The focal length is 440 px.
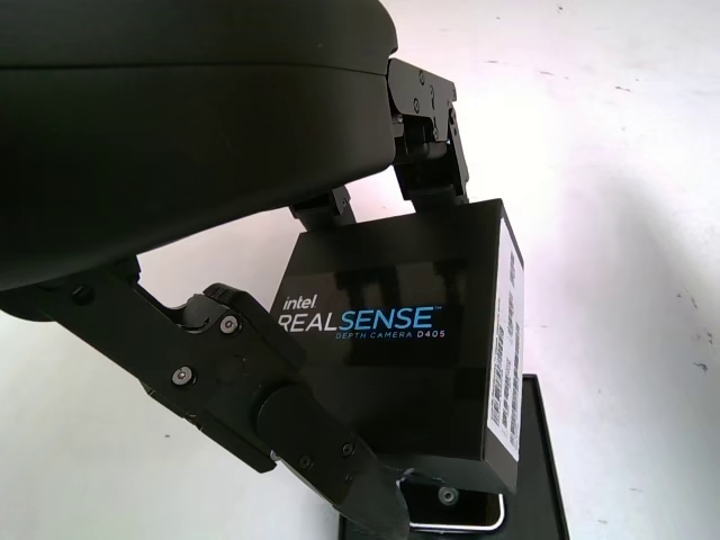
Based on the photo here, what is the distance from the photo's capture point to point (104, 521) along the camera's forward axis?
229 mm
